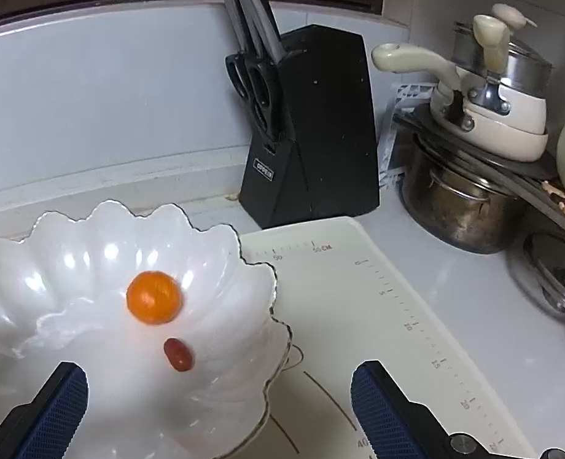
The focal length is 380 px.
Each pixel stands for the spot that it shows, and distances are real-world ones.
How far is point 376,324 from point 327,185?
0.17m

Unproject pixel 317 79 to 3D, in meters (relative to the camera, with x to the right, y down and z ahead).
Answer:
(0.038, -0.145, 0.349)

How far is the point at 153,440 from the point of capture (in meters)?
0.22

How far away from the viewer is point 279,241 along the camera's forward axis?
431 millimetres

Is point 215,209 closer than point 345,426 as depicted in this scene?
No

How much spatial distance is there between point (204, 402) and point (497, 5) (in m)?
0.55

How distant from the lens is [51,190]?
388 mm

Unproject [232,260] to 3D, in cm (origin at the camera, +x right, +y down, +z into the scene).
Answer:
(-4.1, 2.6, 31.2)

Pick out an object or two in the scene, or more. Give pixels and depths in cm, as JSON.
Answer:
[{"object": "orange fruit", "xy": [153, 297], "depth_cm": 29.5}, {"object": "bowl", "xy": [17, 281], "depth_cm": 28.4}, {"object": "black knife block", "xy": [306, 133], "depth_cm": 38.1}]

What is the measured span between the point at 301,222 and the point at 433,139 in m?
0.21

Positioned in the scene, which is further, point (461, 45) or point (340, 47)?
point (461, 45)

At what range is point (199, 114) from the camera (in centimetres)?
44.2

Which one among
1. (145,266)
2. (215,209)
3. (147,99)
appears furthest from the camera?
(215,209)

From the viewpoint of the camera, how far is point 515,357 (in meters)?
0.33

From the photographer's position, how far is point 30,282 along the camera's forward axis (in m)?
0.29

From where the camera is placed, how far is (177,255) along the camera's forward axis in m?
0.33

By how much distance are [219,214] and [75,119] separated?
212mm

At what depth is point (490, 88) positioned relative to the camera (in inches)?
15.13
